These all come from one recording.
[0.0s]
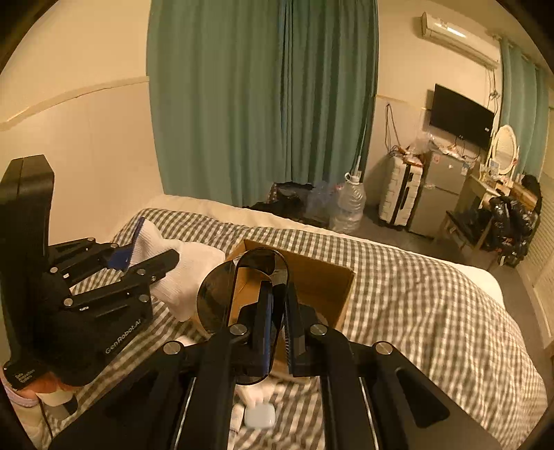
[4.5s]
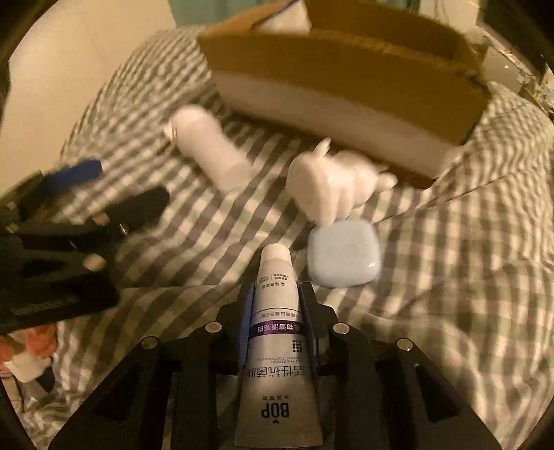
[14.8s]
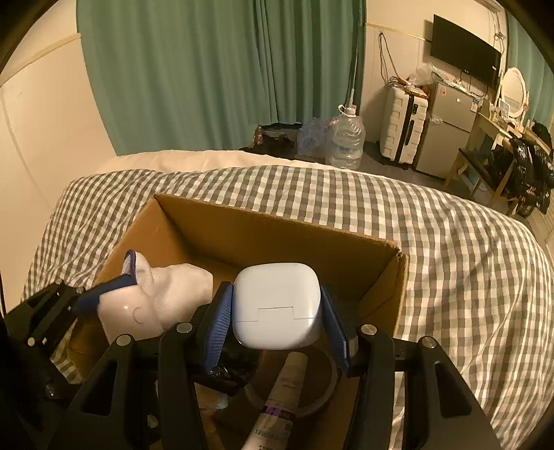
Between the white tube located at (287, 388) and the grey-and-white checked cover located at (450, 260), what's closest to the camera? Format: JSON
{"answer": "white tube"}
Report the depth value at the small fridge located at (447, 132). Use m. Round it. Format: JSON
{"answer_m": 1.1}
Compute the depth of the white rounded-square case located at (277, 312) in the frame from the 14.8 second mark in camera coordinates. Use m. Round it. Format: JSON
{"answer_m": 0.1}
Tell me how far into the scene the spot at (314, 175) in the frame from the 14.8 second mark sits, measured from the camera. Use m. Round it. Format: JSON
{"answer_m": 0.3}
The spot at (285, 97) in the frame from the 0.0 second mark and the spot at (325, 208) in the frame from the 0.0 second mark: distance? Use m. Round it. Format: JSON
{"answer_m": 1.2}
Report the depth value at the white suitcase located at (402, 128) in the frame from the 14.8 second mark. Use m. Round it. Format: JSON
{"answer_m": 1.2}
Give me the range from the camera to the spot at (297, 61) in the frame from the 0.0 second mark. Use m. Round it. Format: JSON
{"answer_m": 1.6}
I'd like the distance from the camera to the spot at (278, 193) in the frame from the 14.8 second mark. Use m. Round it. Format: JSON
{"answer_m": 0.3}
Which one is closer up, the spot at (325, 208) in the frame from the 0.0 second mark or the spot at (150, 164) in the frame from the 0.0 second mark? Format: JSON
{"answer": "spot at (150, 164) in the frame from the 0.0 second mark"}
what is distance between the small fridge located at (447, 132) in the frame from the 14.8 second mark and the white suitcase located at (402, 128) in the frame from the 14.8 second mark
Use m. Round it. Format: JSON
{"answer_m": 0.4}
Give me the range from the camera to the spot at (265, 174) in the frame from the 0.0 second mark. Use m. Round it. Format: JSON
{"answer_m": 2.0}
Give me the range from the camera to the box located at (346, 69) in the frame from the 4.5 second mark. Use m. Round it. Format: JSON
{"answer_m": 0.1}
